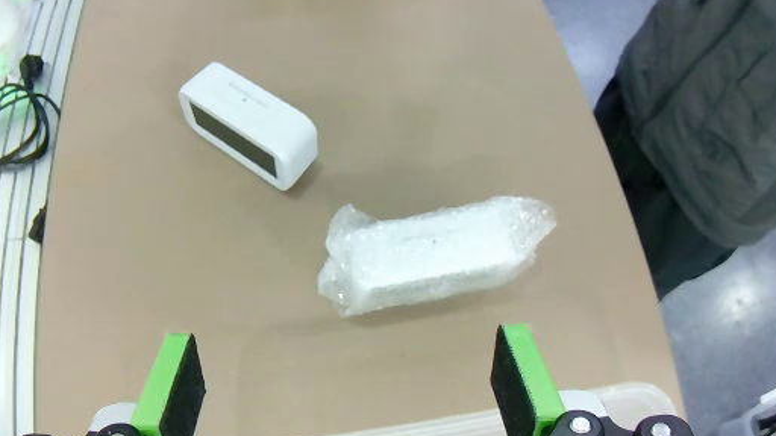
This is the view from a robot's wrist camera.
I'd like the real length of the bare clock at (247, 124), please. Use mm. No need to be exact. -> 140 millimeters
The bare clock at (247, 124) and the wrapped clock at (437, 255): which is further from the camera? -> the bare clock
